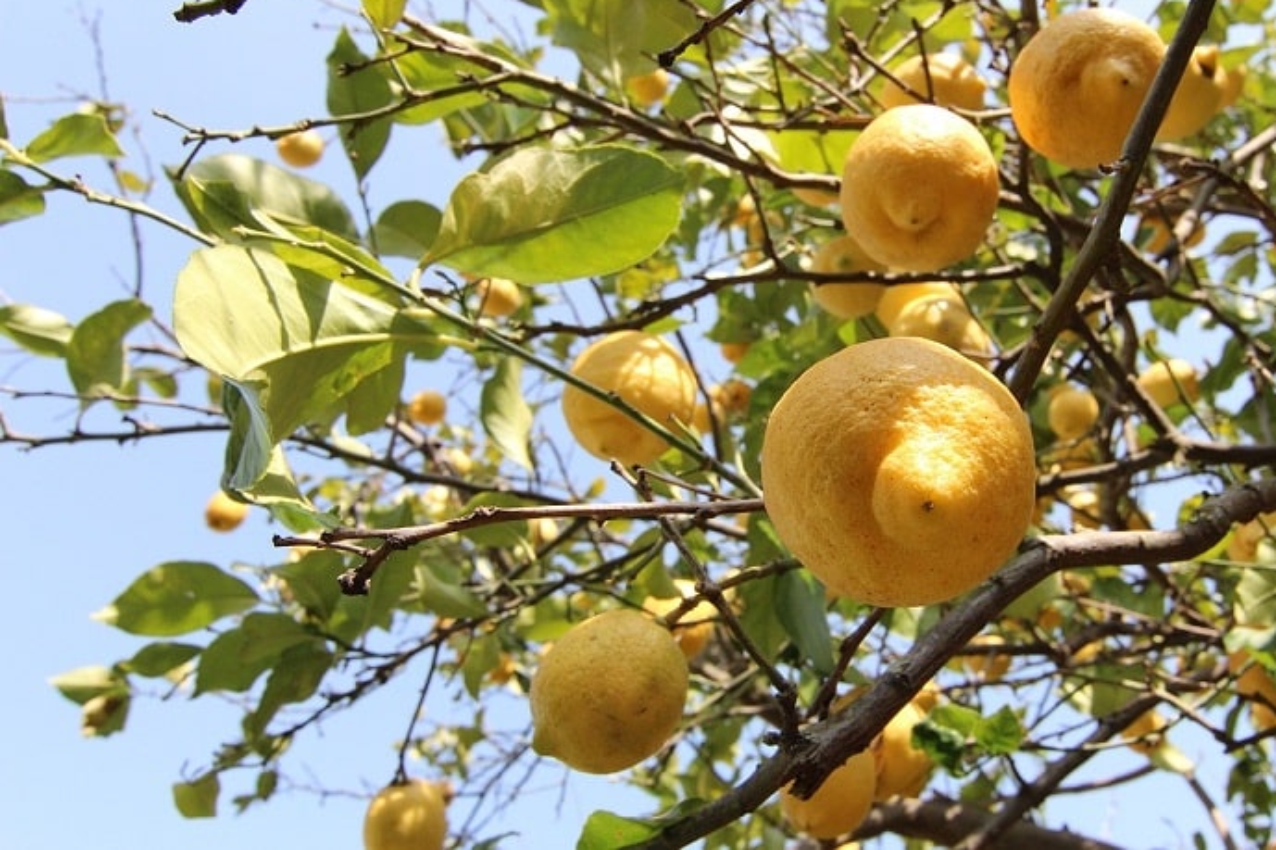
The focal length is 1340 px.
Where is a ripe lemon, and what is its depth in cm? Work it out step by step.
Location: (899, 471)
Edge pixels: (769, 419), (1028, 523)
Apparent size = sqrt((1028 - 769)^2 + (523 - 419)^2) = 279 px
Actual size ≈ 6.8 cm
Depth = focal length * actual size / apparent size = 1340 * 6.8 / 279 = 32.7 cm
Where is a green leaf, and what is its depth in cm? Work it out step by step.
Location: (560, 213)
Edge pixels: (437, 236), (682, 193)
Apparent size = sqrt((682 - 437)^2 + (236 - 193)^2) = 249 px
Actual size ≈ 8.0 cm
Depth = focal length * actual size / apparent size = 1340 * 8.0 / 249 = 43.1 cm
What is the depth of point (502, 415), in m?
0.59
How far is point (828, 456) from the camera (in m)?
0.33
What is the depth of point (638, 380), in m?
0.52
